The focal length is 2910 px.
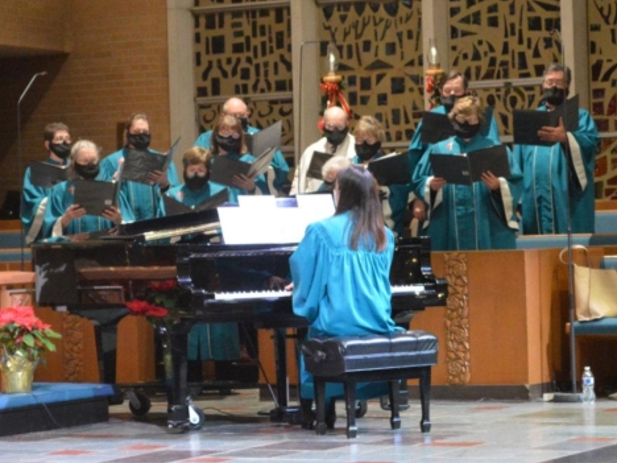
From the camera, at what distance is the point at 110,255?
603 inches

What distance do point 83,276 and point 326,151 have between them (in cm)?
503

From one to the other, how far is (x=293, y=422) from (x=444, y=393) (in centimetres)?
252

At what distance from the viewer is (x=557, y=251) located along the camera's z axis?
18.2 m

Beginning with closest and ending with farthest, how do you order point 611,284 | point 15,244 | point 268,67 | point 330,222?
point 330,222, point 611,284, point 15,244, point 268,67

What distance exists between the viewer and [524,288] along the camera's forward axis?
1758 centimetres

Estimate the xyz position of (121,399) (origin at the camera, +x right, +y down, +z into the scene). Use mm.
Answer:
(-1060, 952, 16547)

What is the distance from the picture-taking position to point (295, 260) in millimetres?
14354

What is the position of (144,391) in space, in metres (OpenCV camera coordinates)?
(-0.99, 0.96, 17.50)

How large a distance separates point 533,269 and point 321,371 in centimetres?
404

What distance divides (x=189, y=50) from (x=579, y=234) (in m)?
11.6

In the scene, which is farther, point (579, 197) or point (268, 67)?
point (268, 67)

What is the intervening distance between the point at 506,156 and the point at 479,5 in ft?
34.6

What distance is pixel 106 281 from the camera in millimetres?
15275

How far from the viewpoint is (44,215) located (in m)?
19.7

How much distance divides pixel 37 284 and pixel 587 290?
3.77m

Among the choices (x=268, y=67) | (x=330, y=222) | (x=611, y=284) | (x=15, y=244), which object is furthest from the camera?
(x=268, y=67)

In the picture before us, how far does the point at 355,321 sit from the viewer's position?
1419 centimetres

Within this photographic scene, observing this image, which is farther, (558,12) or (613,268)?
(558,12)

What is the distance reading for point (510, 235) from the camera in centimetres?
1927

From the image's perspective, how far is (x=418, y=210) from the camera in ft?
64.2

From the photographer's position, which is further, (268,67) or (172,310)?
(268,67)

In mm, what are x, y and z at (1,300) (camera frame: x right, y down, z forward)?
(-1678, 375, 15945)
